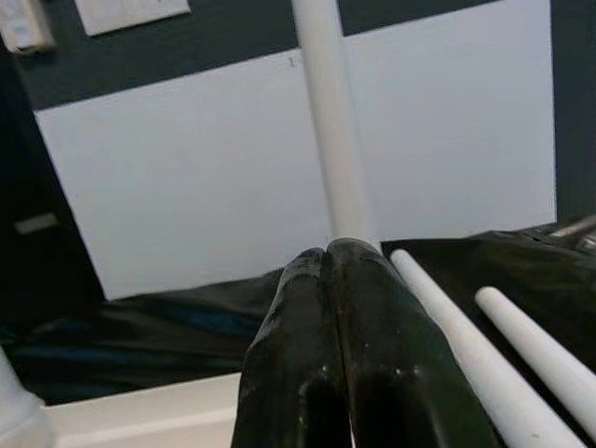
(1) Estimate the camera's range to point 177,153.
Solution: 58.1 centimeters
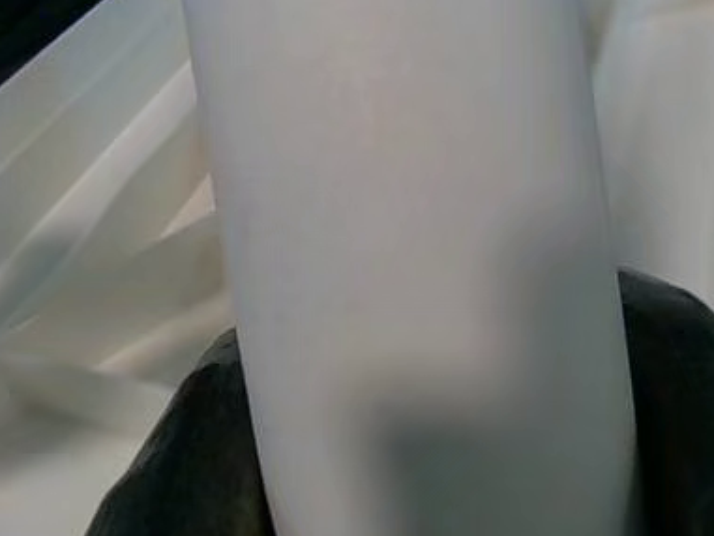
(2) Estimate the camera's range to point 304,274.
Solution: 6.0 centimeters
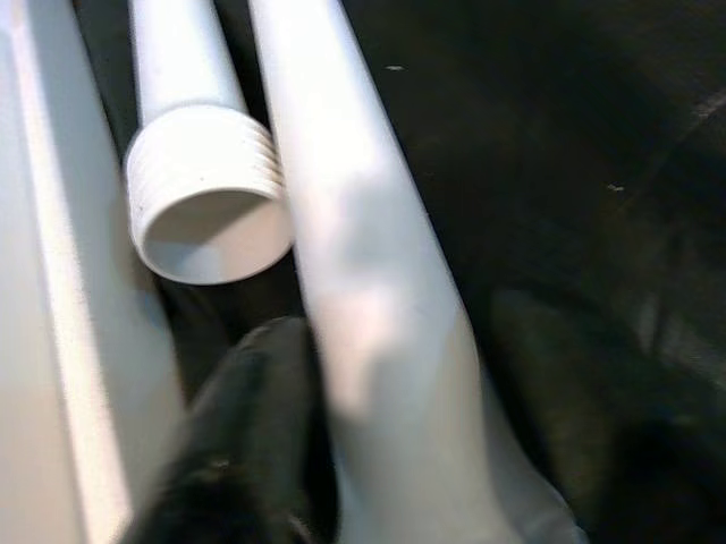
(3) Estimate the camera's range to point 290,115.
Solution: 11.9 centimeters
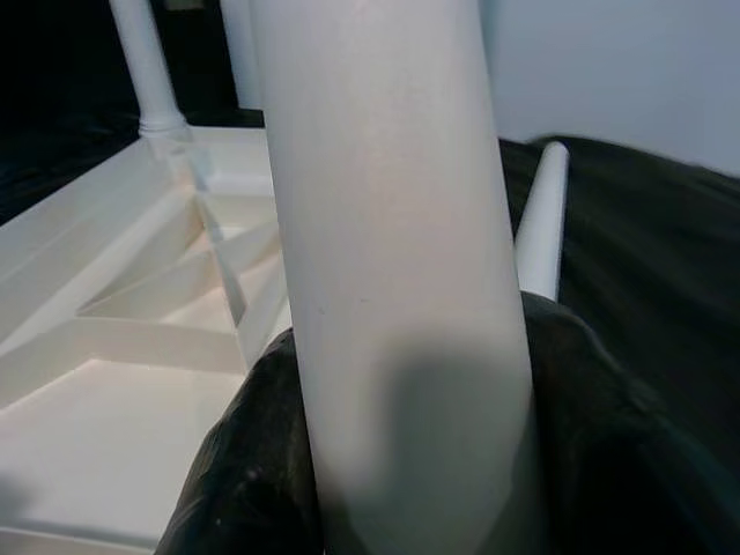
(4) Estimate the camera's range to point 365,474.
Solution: 6.3 centimeters
